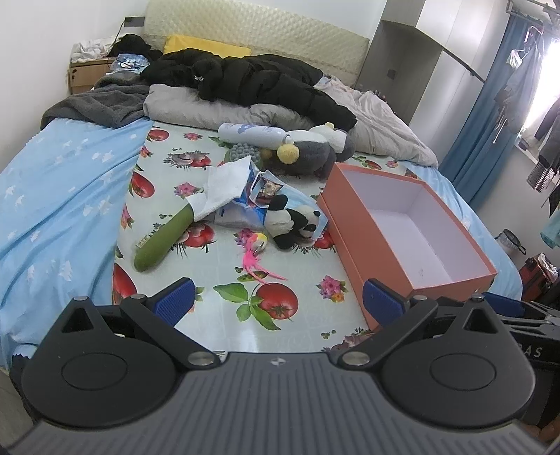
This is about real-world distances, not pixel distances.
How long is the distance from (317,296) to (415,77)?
2.28m

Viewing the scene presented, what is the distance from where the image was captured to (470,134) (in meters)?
2.02

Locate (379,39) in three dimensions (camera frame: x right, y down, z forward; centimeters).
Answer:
(88.7, -161.5, 179.7)

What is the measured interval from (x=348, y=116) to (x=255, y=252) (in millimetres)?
629

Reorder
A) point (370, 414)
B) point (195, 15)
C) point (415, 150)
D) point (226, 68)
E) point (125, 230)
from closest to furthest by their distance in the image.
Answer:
point (370, 414)
point (125, 230)
point (226, 68)
point (415, 150)
point (195, 15)

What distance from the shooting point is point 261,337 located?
0.35 m

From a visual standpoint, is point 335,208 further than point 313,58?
No

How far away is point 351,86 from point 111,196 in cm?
222.9

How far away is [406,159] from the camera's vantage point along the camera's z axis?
1060 mm

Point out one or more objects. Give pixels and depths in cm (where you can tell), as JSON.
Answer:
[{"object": "green cucumber toy", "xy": [162, 243], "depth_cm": 40.1}, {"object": "blue face mask", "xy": [300, 201]}, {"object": "tomato-print sheet", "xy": [196, 276]}, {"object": "pink feathered toy", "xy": [250, 258], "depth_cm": 46.1}, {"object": "panda plush", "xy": [292, 222], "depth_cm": 50.0}]

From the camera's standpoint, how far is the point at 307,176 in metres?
0.73

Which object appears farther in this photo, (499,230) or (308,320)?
(499,230)

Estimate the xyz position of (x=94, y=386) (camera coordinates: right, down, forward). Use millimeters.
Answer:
(-42, 38, 39)

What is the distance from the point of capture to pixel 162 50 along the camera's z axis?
1.51m

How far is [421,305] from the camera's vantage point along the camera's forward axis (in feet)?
0.27

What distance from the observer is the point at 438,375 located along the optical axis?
0.04 metres

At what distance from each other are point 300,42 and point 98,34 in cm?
163.2

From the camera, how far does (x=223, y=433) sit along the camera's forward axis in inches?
1.41
